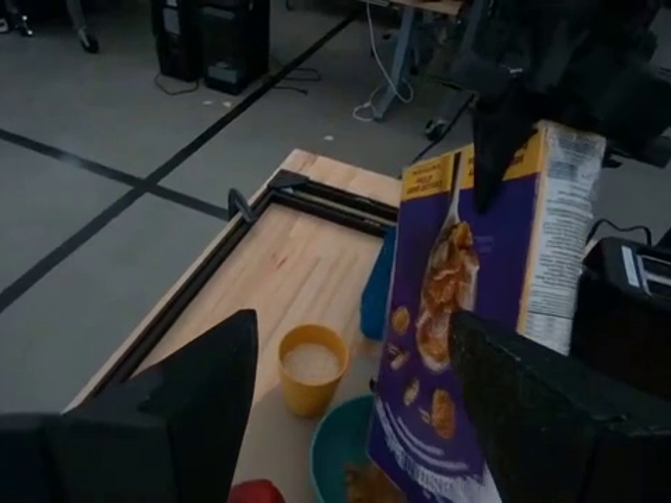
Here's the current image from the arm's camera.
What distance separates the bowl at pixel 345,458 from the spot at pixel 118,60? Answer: About 3.479 m
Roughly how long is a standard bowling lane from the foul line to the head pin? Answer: It is about 60 feet, or roughly 18 metres, long.
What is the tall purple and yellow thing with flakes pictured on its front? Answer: It is a box of cereal.
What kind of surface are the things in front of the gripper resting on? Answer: A light wooden tabletop
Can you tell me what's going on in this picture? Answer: In a dim room, a cereal box is held tilted over a teal bowl on a wooden table, with a yellow cup nearby and dark gripper fingers in the foreground.
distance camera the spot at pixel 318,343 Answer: About 0.527 m
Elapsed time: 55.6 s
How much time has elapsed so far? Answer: 55.6 seconds
